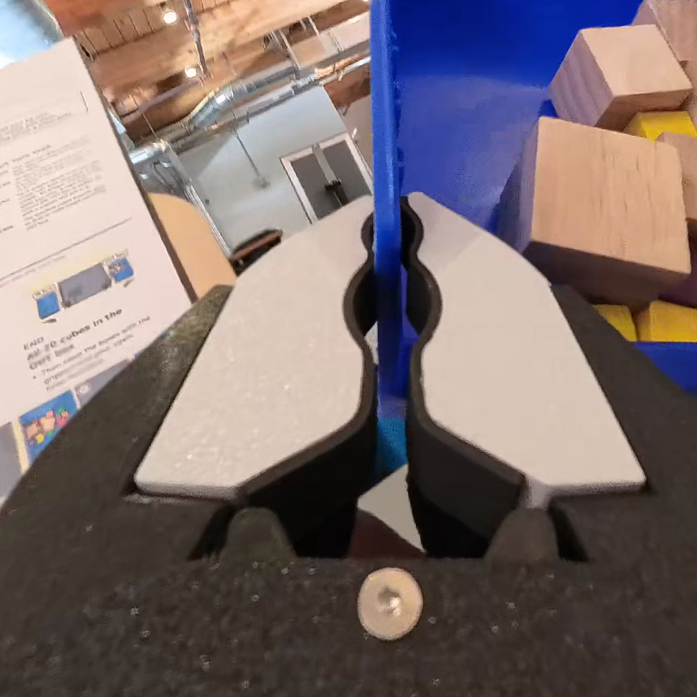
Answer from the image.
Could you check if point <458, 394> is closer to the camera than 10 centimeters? Yes
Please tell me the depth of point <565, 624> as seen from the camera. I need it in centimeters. Approximately 5.2 centimeters.
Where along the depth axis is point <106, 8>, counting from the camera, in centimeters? The camera is 338.7 centimeters from point <106, 8>.
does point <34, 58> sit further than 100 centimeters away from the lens No
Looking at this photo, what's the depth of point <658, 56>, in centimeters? Maybe 19.1 centimeters.
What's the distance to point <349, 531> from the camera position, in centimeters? It's roughly 32.6 centimeters from the lens.
